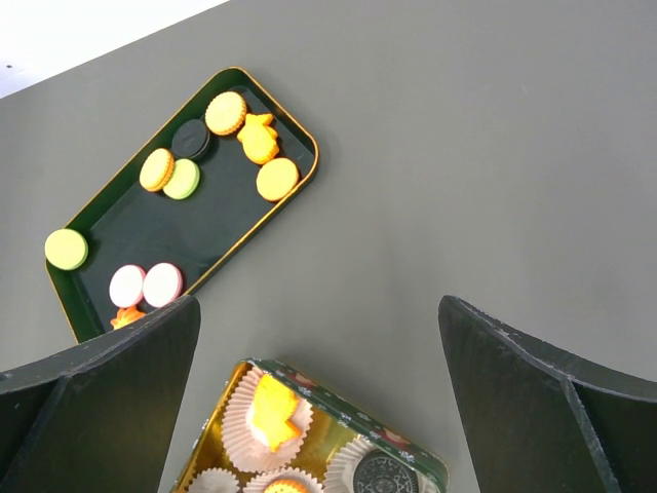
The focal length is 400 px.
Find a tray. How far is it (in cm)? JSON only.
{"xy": [128, 225], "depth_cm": 45.2}
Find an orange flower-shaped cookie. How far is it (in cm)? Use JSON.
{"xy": [257, 136], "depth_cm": 40.0}
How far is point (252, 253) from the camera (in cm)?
38.8
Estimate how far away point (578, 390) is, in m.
0.068
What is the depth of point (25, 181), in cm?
54.2
